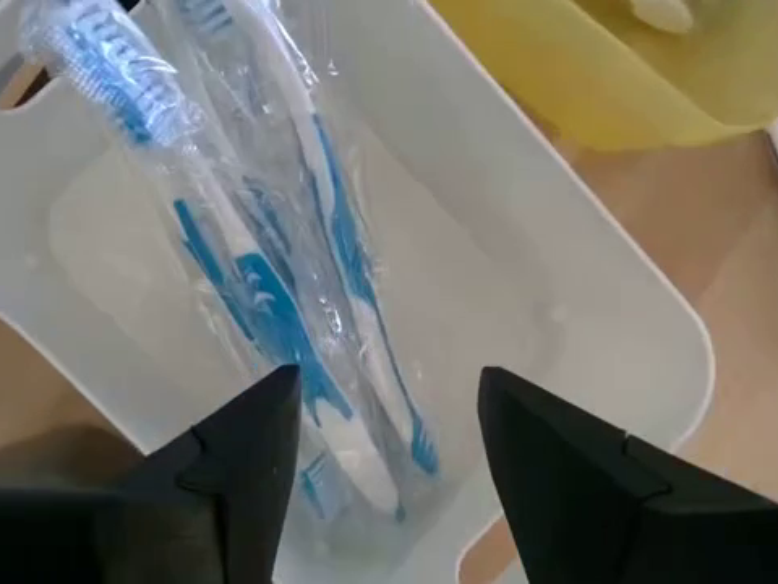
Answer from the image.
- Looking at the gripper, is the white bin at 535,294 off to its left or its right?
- Right for the white bin at 535,294.
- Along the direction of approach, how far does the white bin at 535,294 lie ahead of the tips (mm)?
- About 105 millimetres along the axis.
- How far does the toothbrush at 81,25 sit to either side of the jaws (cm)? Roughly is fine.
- For the toothbrush at 81,25: 7 centimetres to the left.
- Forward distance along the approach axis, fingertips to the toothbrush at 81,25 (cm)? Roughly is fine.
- Around 3 centimetres forward.
